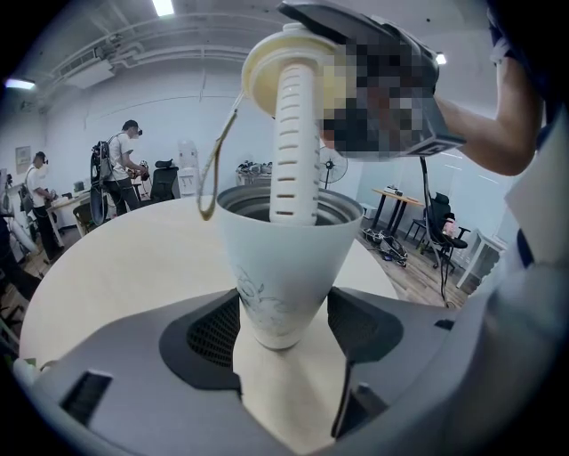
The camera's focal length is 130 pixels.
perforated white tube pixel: (298, 143)
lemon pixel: No lemon in view.
